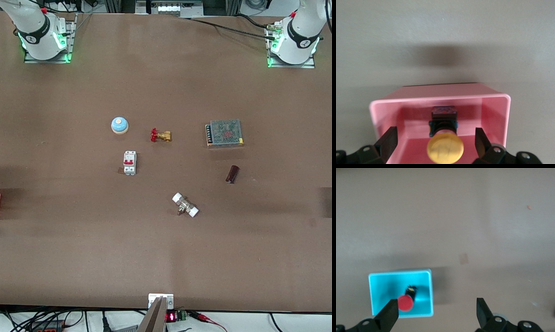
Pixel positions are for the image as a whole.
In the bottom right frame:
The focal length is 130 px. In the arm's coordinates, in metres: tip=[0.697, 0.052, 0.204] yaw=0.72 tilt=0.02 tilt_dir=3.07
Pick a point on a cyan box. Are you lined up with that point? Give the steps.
Cyan box: pixel (375, 281)
Going straight down, the gripper lands at: (444, 268)
Error right in the picture ≈ -0.167 m
Error up in the picture ≈ -0.019 m
Picture right, in the arm's axes = (cos(yaw), sin(yaw)) = (cos(0.72), sin(0.72)) = (0.752, 0.659)
Picture up, in the arm's axes = (-sin(yaw), cos(yaw)) = (-0.659, 0.752)
Move = error right × picture right + error up × picture up = -0.167 × (0.752, 0.659) + (-0.019) × (-0.659, 0.752) = (-0.113, -0.124) m
Target = tip + move = (0.697, 0.052) + (-0.113, -0.124) = (0.584, -0.072) m
Distance to move = √((-0.113)² + (-0.124)²) = 0.168 m
Lined up (within 0.02 m)? 0.168 ≥ 0.02, so no
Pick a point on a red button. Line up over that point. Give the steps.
Red button: pixel (406, 302)
Going straight down, the gripper lands at: (444, 268)
Error right in the picture ≈ -0.083 m
Error up in the picture ≈ -0.060 m
Picture right, in the arm's axes = (cos(yaw), sin(yaw)) = (cos(0.72), sin(0.72)) = (0.752, 0.659)
Picture up, in the arm's axes = (-sin(yaw), cos(yaw)) = (-0.659, 0.752)
Move = error right × picture right + error up × picture up = -0.083 × (0.752, 0.659) + (-0.060) × (-0.659, 0.752) = (-0.023, -0.100) m
Target = tip + move = (0.697, 0.052) + (-0.023, -0.100) = (0.674, -0.048) m
Distance to move = √((-0.023)² + (-0.100)²) = 0.103 m
Already lined up (within 0.02 m)? 0.103 ≥ 0.02, so no
